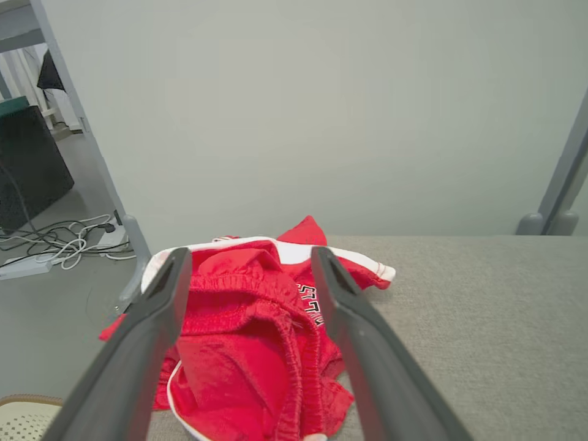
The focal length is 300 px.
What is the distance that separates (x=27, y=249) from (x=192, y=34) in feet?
3.851

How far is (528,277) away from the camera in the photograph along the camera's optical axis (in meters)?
0.336

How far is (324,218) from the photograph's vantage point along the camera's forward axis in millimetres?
713

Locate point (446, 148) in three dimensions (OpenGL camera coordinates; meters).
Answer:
(0.284, 0.136, -0.597)

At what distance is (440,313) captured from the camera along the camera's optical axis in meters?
0.300

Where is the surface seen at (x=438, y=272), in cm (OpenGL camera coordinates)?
(15.7, -5.6, -35.1)

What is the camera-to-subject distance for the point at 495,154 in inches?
23.39

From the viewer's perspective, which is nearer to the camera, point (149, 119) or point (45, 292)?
point (149, 119)

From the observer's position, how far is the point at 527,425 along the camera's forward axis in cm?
21.5

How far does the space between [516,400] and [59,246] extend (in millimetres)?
1402

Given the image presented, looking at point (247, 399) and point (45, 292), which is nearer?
point (247, 399)

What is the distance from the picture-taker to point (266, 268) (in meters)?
0.250

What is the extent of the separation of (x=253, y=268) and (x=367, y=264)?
0.392 ft

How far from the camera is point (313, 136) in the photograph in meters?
0.607

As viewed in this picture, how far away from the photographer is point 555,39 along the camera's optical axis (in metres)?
0.483

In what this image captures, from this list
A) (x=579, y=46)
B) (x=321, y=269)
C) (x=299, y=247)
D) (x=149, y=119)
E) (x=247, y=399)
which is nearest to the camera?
(x=321, y=269)

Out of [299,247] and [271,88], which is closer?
[299,247]

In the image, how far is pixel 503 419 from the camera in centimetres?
21.9

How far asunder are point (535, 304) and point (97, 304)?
0.970 metres

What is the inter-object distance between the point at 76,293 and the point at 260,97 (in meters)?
0.832

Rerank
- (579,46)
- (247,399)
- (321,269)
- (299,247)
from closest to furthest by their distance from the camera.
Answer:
(321,269) < (247,399) < (299,247) < (579,46)

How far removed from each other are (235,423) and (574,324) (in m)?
0.296

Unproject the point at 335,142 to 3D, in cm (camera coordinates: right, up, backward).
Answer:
(8.3, 15.5, -61.1)
